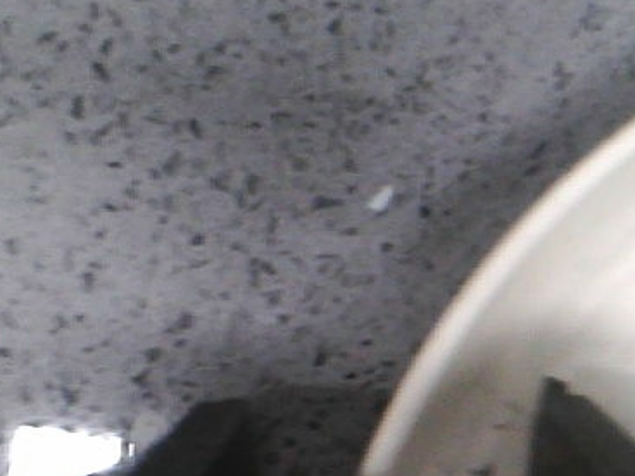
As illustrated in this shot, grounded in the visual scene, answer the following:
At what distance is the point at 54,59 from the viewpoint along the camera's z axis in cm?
12.9

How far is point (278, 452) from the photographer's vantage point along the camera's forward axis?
0.409ft

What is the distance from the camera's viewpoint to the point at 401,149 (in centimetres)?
12.8

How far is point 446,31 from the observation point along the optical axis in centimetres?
13.0

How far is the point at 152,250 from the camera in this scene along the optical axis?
127mm

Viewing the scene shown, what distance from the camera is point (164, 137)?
0.128m

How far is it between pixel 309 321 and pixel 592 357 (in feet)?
0.142

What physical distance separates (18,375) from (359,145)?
60mm

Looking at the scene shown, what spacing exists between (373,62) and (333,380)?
0.048 m

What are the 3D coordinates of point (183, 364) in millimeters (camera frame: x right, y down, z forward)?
(-19, 19, 126)

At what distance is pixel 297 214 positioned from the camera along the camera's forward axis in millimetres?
127

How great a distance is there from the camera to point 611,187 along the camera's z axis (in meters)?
0.118

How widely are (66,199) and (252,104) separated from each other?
0.100ft

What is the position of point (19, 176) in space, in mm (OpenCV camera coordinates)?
(-43, -9, 128)

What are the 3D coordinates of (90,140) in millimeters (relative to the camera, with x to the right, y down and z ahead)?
(-33, -14, 128)

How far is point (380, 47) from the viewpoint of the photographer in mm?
129

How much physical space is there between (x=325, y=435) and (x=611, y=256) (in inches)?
1.99
